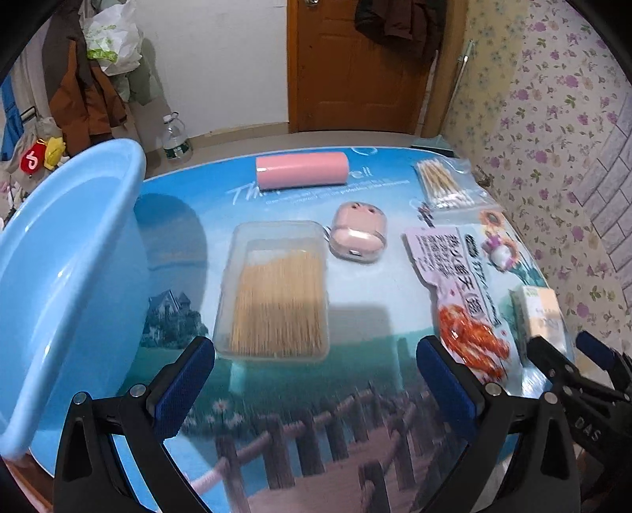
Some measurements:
With the camera unmoved, the horizontal direction the snack packet must move in to be centred is left.
The pink roll, as compared with the snack packet, is found further to the left in the image.
In this shot, the vertical image direction of the pink roll with respect to the snack packet is up.
The vertical direction in the picture that takes the snack packet to the small pink case at column 358, row 229 is up.
